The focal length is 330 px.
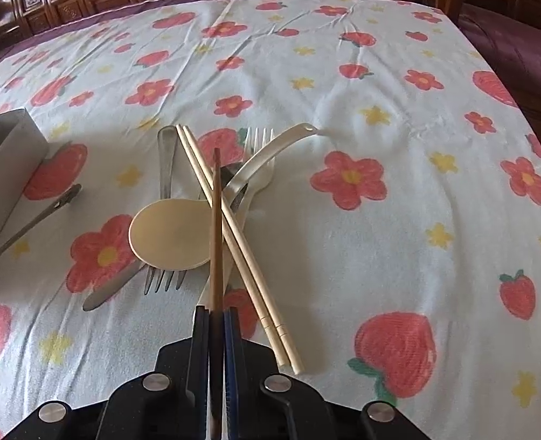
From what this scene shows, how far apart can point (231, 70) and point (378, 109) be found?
16.7cm

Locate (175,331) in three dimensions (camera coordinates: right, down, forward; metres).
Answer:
(-0.053, 0.064, 0.177)

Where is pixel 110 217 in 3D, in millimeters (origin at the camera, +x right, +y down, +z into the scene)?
(-121, -3, 231)

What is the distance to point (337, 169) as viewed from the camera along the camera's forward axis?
24.1cm

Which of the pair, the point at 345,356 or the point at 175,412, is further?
the point at 345,356

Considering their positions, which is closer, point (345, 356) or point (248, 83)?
point (345, 356)

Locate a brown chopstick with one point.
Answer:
[216,223]

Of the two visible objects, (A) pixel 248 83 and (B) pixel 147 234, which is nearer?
(B) pixel 147 234

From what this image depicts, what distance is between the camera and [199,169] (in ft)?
0.770

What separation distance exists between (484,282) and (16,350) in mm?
317

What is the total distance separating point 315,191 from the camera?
230mm

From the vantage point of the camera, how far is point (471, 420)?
0.132m

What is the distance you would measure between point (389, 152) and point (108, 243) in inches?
8.85

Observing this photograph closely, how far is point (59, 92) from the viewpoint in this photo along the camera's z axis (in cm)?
38.6

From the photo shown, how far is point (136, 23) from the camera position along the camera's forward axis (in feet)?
1.714

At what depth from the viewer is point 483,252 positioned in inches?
7.55

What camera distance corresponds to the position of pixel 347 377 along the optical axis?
0.156m

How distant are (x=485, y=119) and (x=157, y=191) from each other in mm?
318

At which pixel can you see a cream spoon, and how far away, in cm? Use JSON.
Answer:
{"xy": [171, 239], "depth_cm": 18.9}
